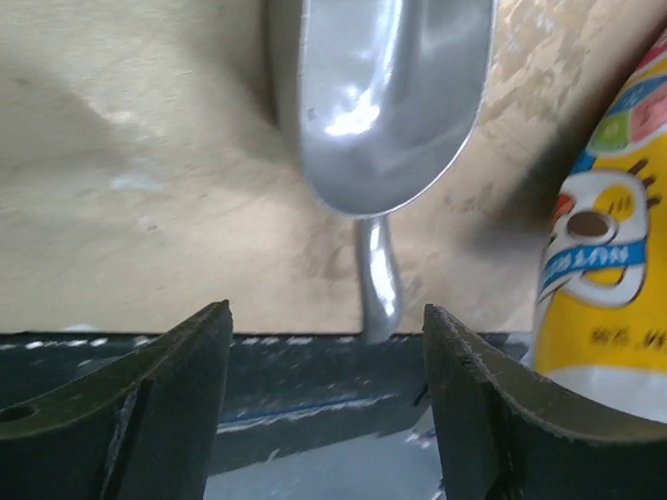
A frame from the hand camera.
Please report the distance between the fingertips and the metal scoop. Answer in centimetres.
roughly 11.0 cm
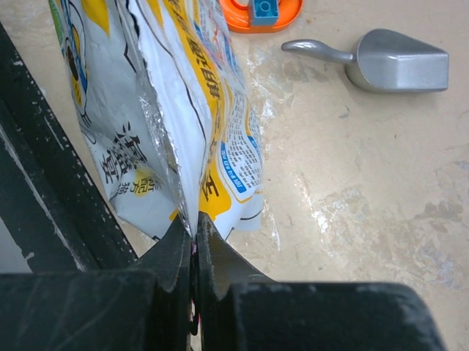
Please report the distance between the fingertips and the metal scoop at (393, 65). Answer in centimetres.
roughly 42.1 cm
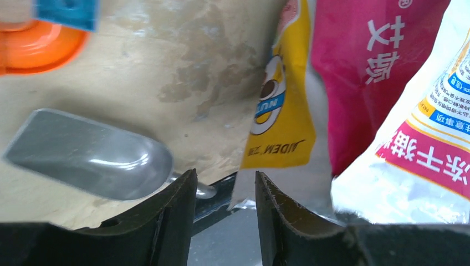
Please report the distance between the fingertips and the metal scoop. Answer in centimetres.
roughly 17.6 cm
